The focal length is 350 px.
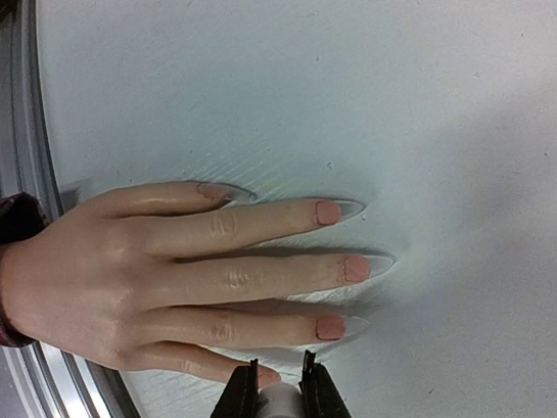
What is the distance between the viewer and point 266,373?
131mm

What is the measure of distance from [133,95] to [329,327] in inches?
6.70

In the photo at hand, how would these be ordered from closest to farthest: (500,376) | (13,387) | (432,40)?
(500,376), (432,40), (13,387)

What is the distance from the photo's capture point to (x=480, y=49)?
14.2cm

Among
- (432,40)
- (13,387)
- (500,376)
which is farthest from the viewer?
(13,387)

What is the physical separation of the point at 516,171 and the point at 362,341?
0.336 feet

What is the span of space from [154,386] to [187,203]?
0.336 feet

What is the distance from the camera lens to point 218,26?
0.18 m

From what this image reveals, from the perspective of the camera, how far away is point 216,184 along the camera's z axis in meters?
0.17

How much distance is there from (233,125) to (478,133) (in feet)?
0.39

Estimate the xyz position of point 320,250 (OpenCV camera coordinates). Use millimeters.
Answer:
(18, 18, 152)

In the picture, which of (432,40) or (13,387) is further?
(13,387)

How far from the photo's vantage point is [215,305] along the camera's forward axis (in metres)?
0.14

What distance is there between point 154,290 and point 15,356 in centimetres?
16.1

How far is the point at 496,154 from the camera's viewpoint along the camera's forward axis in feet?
0.45

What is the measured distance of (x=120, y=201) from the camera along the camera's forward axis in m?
0.15

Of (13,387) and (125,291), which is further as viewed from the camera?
(13,387)

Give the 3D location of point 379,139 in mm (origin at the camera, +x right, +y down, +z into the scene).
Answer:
(45, -31, 151)

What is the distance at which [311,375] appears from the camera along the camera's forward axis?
3.35 inches

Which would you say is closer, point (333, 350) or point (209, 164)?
point (333, 350)

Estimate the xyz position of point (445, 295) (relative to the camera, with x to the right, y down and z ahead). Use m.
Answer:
(0.070, 0.037, 0.135)

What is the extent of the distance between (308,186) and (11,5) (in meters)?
0.38

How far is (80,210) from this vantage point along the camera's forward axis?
153mm
